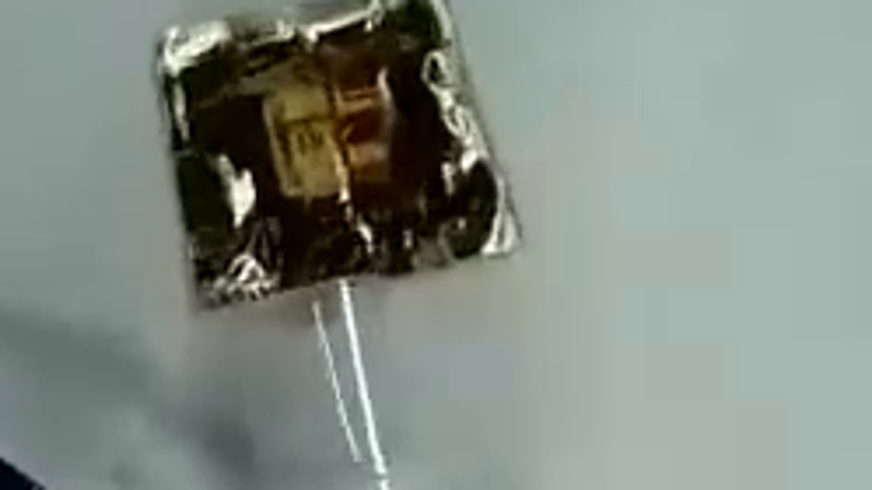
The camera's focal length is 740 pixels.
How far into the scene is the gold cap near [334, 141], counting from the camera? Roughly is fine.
14 centimeters
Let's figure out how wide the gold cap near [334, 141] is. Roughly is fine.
6 centimeters
